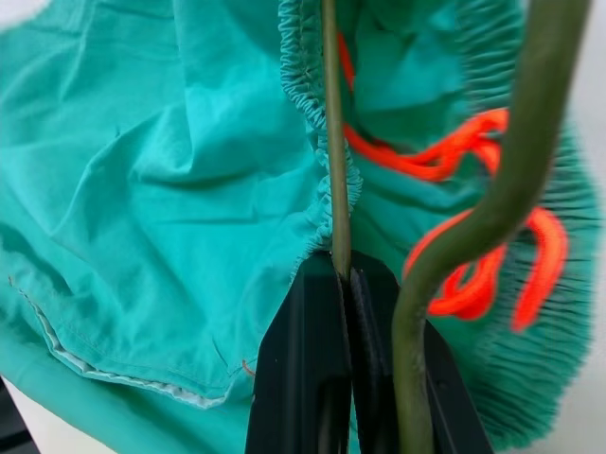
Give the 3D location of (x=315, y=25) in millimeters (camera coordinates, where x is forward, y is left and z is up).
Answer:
(94, -4, 51)

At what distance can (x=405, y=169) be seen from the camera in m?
0.103

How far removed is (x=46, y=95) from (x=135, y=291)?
11.0cm

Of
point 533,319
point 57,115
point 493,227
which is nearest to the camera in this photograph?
point 493,227

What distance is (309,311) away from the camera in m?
0.066

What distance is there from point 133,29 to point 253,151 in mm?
104

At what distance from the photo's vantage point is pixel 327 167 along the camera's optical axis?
96 millimetres

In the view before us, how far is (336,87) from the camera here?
8.9 centimetres

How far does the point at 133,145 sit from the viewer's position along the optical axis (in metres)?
0.152

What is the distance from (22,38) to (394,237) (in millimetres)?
209

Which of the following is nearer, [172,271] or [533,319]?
[533,319]

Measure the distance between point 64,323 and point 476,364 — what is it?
143 mm

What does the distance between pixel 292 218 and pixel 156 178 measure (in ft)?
0.195

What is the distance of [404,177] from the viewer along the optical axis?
103mm

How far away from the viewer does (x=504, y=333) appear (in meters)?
0.081

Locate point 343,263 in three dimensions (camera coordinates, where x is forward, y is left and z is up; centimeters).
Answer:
(8.1, -0.9, -0.8)

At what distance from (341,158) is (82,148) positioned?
13.1 centimetres

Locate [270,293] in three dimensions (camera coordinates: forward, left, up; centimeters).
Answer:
(11.3, 0.9, -2.0)

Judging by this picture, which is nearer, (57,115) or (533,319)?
(533,319)

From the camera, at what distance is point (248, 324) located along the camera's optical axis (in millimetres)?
118

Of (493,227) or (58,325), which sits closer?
(493,227)

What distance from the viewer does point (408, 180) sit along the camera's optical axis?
0.103 meters

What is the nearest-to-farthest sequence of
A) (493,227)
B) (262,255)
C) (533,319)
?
(493,227), (533,319), (262,255)
